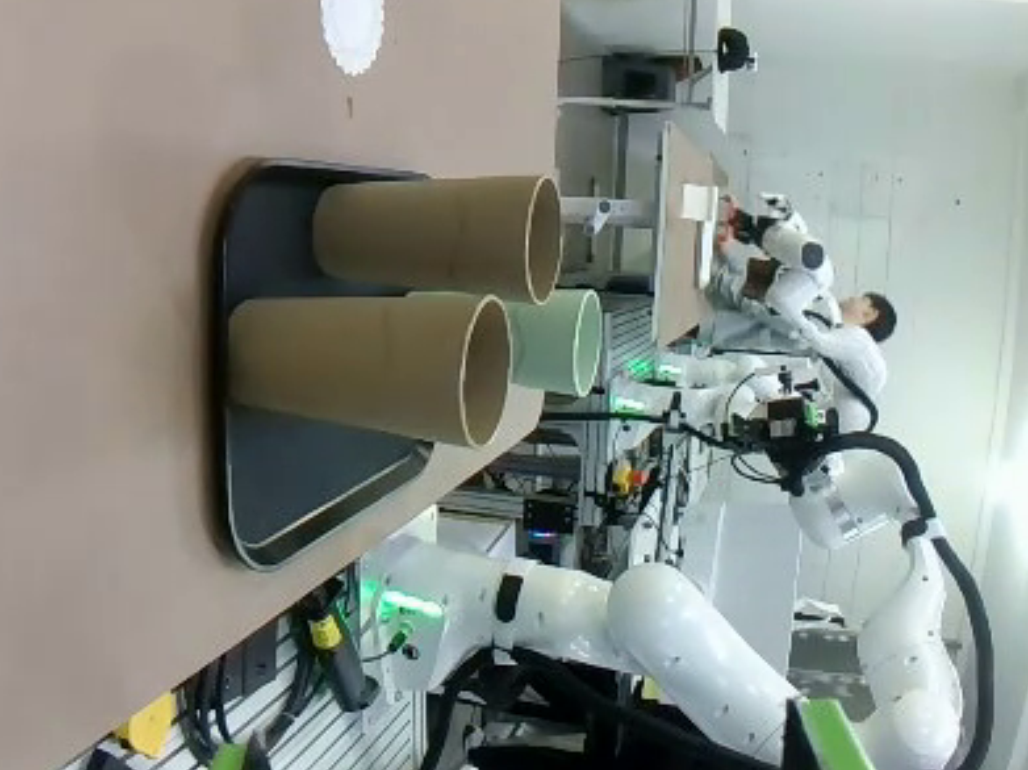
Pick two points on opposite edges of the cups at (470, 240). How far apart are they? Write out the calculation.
Actual size ≈ 17.0 cm
Opposite edges: (314, 240), (561, 240)
Size in pixels = 561 - 314 = 247 px
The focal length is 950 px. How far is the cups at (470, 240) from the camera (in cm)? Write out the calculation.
Distance from the camera = focal length * actual size / size in pixels = 950 * 17.0 / 247 = 65.4 cm
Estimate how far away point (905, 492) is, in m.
1.207
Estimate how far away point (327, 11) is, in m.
0.615
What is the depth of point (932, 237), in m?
5.396
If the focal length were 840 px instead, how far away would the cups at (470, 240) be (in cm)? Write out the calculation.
Distance from the camera = focal length * actual size / size in pixels = 840 * 17.0 / 247 = 57.8 cm
